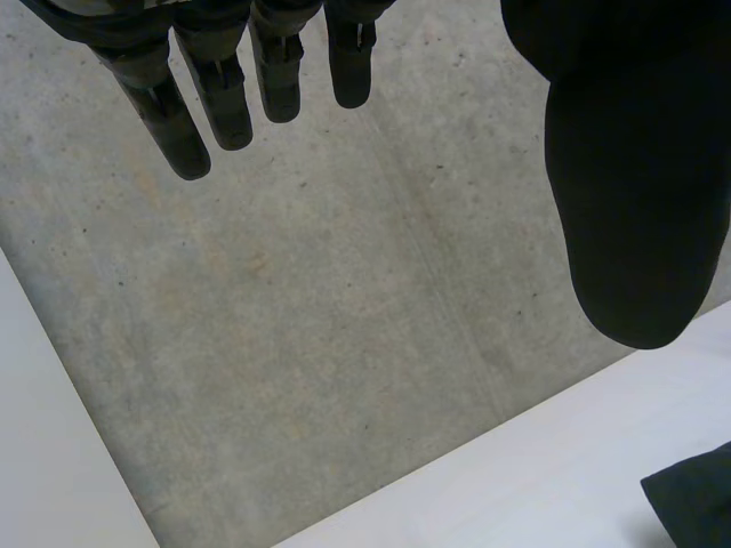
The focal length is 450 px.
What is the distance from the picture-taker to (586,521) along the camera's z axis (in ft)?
1.611

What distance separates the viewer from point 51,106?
25.20 inches

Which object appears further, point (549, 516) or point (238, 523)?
point (238, 523)

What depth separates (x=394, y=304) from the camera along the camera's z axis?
71.4 cm

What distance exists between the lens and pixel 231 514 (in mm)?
690

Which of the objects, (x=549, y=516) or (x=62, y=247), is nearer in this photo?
(x=549, y=516)

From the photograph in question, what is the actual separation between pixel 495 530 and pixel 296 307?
0.402 metres

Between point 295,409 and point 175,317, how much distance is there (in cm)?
23.0

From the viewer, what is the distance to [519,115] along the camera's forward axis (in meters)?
0.731

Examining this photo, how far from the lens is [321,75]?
27.21 inches

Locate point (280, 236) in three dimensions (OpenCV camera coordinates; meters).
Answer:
(-0.132, -0.063, 0.689)

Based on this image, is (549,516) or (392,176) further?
(392,176)

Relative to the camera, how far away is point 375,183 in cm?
70.6

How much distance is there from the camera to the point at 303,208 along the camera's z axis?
0.693 meters

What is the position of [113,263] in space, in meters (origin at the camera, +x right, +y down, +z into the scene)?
(-0.374, -0.022, 0.660)

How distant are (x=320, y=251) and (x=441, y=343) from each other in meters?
0.243

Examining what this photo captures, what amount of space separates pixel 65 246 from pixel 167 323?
0.601ft

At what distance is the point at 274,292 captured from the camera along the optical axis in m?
0.691

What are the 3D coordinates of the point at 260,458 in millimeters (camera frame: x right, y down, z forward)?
(-164, 281, 694)

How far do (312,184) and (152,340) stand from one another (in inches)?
13.30

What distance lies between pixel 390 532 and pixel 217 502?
0.896 ft
